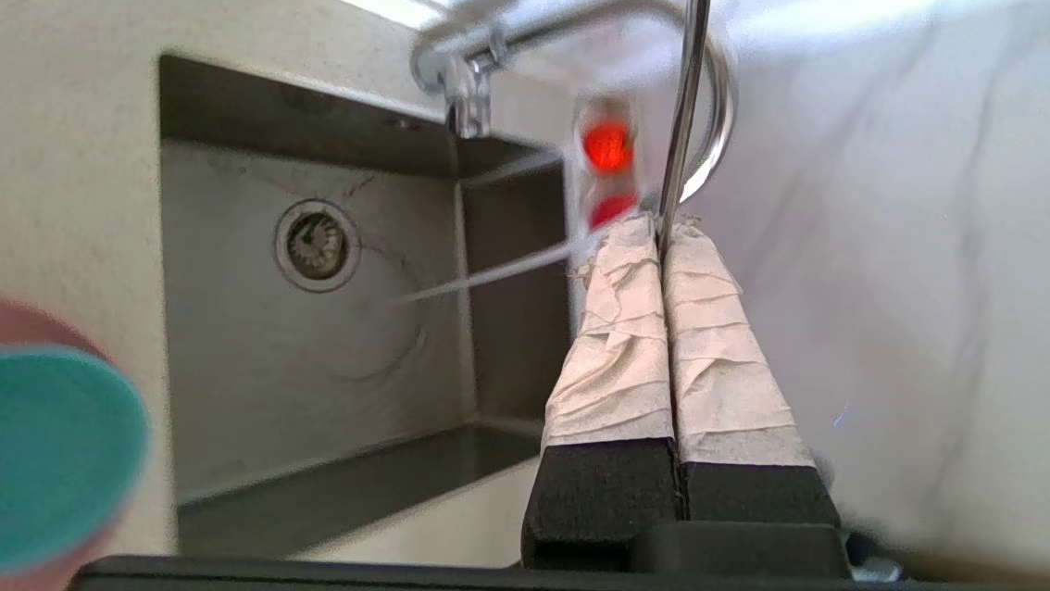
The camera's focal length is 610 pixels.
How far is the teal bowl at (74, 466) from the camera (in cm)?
34.0
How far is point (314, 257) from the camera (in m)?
0.795
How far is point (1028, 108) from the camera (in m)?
0.677
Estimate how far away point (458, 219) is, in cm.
100.6
